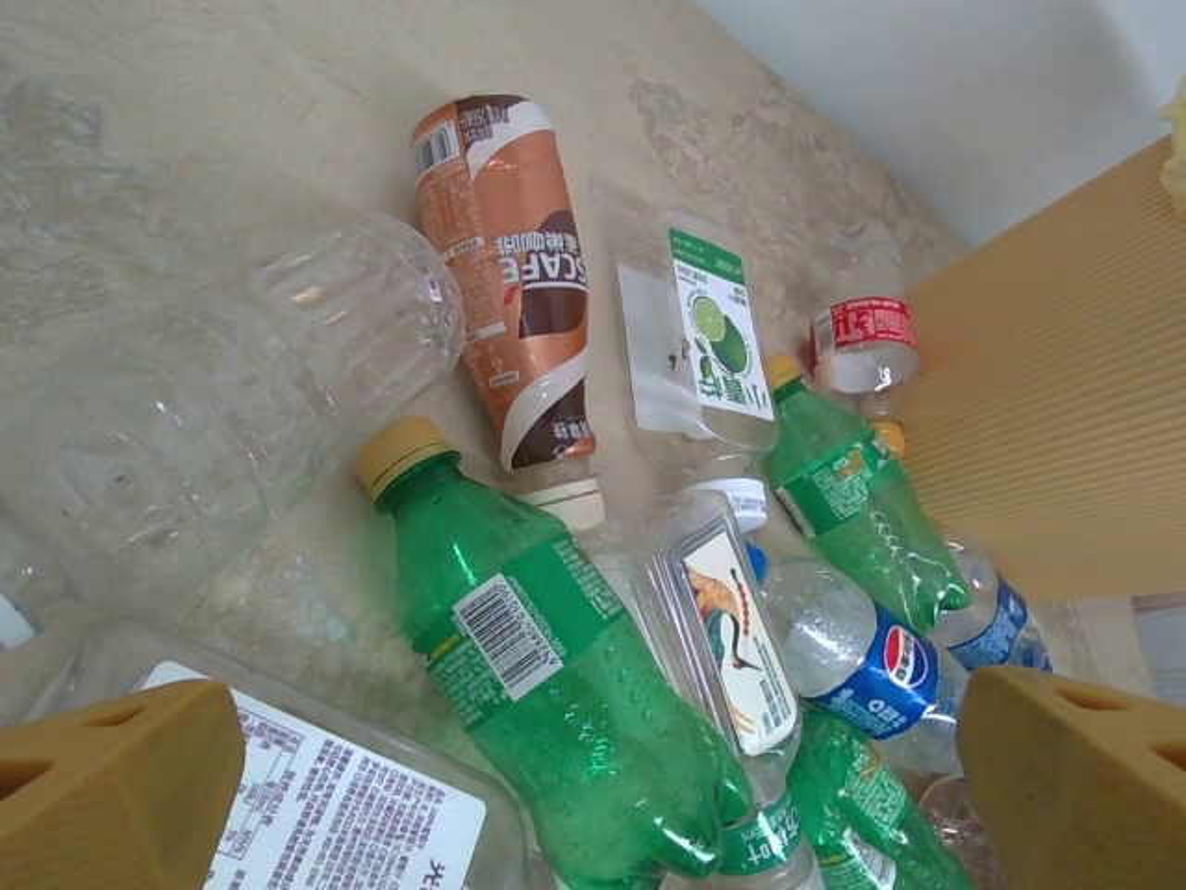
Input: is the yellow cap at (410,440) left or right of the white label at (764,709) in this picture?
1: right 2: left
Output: 2
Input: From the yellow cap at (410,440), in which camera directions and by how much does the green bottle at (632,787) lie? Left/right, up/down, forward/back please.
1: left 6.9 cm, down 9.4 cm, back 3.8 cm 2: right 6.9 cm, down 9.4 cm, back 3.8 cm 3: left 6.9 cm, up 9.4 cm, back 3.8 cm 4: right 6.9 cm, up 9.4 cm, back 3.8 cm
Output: 2
